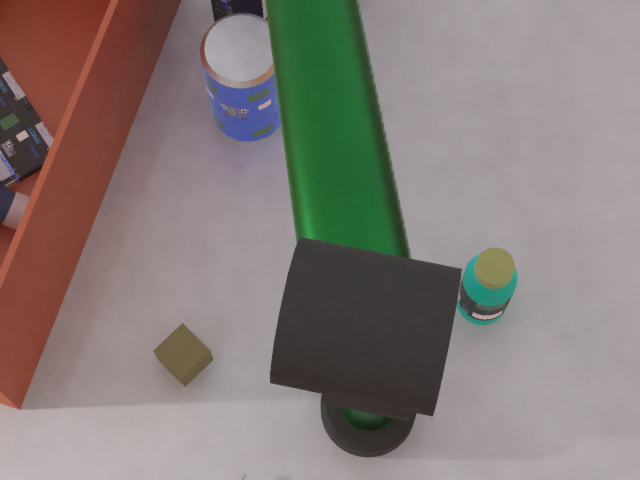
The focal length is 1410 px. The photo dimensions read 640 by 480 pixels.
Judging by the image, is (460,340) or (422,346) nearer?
(422,346)

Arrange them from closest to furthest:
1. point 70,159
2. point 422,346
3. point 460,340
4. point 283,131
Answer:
1. point 422,346
2. point 283,131
3. point 70,159
4. point 460,340

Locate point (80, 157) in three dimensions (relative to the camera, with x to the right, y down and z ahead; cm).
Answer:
(-18.8, -6.5, 110.7)

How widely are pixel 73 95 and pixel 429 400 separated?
0.600 meters

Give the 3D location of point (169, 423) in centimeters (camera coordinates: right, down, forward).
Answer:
(-12.3, 15.0, 115.1)

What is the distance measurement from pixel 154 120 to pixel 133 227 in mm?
100

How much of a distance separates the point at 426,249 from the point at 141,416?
0.276m

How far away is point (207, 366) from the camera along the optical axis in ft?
3.823

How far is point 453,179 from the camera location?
1.215m

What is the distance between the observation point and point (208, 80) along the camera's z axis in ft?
3.719

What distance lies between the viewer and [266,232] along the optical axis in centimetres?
120.1

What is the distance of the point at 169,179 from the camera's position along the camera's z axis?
121.6 cm

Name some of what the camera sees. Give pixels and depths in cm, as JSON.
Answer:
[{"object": "bottle", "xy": [487, 286], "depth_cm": 109.0}, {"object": "block", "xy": [183, 355], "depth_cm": 113.5}]

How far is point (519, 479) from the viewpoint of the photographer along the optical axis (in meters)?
1.135

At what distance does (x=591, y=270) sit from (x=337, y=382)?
697 millimetres

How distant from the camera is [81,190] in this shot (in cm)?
113.8

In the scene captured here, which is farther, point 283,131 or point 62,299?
point 62,299

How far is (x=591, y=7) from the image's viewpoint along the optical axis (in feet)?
4.148
